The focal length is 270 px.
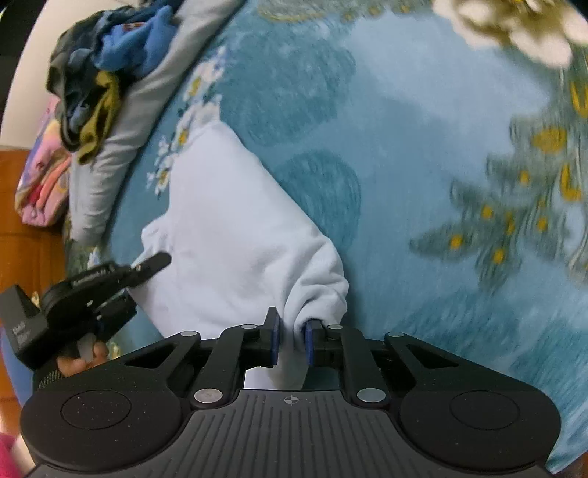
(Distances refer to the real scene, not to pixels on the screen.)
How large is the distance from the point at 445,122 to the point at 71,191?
690 millimetres

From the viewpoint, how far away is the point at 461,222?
0.134 metres

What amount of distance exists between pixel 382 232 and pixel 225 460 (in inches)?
5.98

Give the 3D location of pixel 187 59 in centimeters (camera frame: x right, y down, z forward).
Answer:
(-14.9, -27.8, 30.7)

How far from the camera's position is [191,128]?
30.9 centimetres

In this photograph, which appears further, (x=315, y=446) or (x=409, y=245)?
(x=409, y=245)

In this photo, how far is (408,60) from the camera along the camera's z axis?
149 millimetres

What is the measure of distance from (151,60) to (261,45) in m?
0.187

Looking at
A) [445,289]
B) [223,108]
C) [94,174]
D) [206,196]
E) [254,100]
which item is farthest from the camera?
[94,174]

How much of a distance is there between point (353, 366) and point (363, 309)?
0.106m

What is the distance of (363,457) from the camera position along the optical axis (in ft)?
0.128

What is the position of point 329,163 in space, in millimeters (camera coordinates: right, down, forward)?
(27, -63, 189)

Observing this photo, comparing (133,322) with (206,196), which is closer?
(206,196)

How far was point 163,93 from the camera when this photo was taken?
1.100 feet

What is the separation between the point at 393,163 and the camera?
6.31 inches

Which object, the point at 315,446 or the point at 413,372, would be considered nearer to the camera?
the point at 315,446

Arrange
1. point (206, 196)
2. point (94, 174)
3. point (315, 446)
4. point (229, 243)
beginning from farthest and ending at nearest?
point (94, 174) → point (206, 196) → point (229, 243) → point (315, 446)

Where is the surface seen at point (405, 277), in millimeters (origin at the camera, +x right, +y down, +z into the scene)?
(68, 15, 154)

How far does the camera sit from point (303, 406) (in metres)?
0.056

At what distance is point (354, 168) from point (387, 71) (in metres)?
0.081

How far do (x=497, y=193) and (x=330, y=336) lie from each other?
12.1cm

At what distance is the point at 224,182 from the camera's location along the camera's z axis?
0.186 meters

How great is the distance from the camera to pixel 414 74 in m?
0.147
